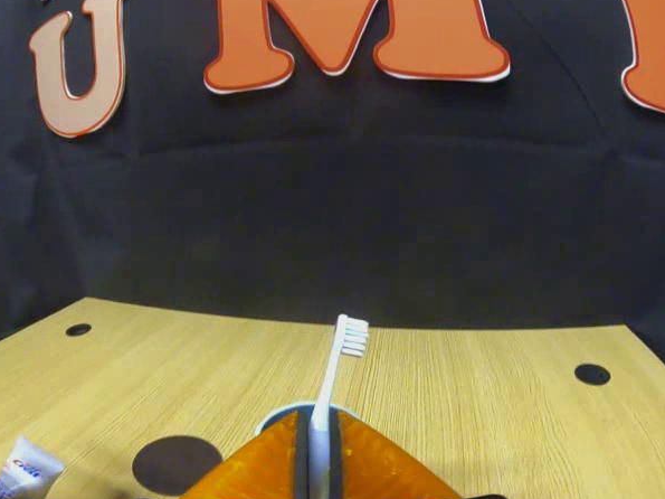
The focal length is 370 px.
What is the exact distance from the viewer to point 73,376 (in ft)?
1.233

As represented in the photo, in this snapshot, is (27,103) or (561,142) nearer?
(561,142)

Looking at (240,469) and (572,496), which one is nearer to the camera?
(240,469)

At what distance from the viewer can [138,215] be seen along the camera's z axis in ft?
1.773

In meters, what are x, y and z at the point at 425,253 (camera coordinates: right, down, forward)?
(0.121, 0.003, 0.470)

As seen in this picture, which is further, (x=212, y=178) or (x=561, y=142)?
(x=212, y=178)

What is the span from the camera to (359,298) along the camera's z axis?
521 mm

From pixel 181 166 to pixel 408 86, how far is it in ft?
1.079

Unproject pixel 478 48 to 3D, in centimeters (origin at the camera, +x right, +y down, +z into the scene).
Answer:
(16.4, -25.4, 32.8)

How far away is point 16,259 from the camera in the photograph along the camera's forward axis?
0.626 m

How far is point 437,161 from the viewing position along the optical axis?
0.411 meters

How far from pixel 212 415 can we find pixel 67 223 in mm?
528

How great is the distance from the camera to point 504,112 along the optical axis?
36.2cm

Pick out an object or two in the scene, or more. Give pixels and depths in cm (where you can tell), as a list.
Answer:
- toothbrush [344,337]: 17.1 cm
- coaster [176,462]: 25.5 cm
- toothpaste [28,470]

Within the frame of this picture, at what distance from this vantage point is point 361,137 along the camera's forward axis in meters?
0.419

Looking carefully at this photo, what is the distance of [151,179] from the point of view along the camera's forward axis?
1.683ft

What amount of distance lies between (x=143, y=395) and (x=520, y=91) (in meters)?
0.582

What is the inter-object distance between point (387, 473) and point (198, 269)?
53.0 cm
